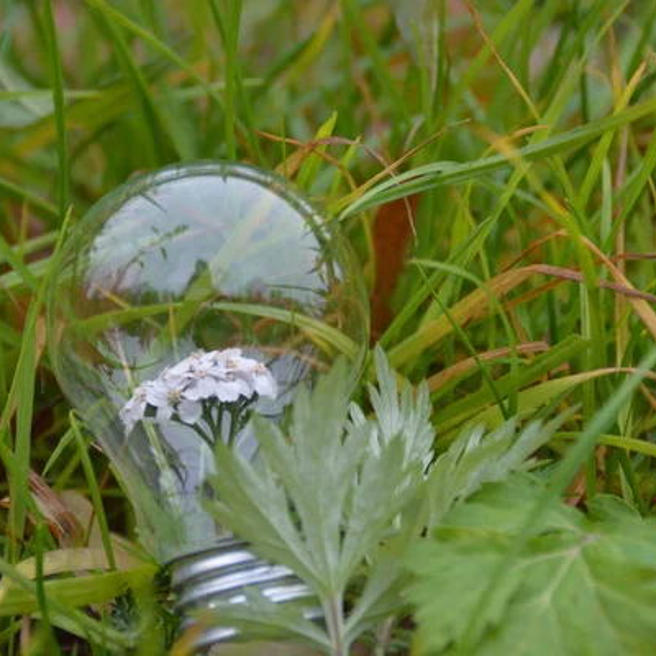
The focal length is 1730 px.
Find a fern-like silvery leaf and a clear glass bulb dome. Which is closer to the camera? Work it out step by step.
Fern-like silvery leaf: at (317, 497), depth ≈ 29.1 cm
Clear glass bulb dome: at (192, 327), depth ≈ 34.5 cm
Depths: 29.1 < 34.5
Closer: fern-like silvery leaf
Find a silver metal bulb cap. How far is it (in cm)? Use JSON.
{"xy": [230, 586], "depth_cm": 30.9}
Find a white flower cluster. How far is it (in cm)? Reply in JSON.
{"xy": [199, 386], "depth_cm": 33.1}
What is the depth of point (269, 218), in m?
0.347
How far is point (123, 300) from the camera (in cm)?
34.5
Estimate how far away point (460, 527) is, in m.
0.300
